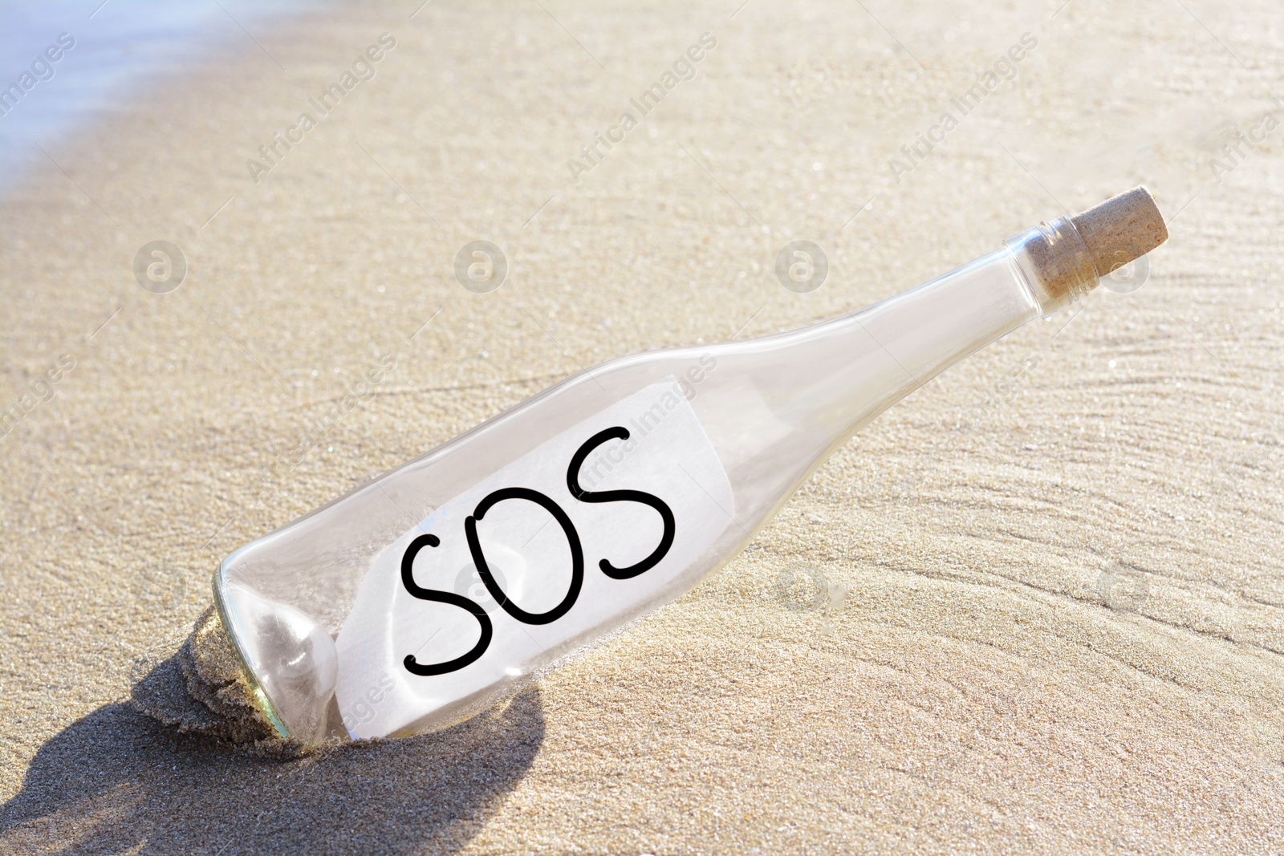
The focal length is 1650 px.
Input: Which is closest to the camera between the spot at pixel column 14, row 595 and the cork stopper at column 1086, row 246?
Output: The cork stopper at column 1086, row 246.
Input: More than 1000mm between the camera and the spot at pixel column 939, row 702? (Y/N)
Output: N.
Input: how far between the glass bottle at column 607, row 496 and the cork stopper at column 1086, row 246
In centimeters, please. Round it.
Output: 16cm.
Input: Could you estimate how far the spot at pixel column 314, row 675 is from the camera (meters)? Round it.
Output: 0.49m.
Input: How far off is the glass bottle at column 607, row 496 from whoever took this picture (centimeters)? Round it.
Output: 50cm.
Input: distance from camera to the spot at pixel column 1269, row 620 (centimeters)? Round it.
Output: 53cm.
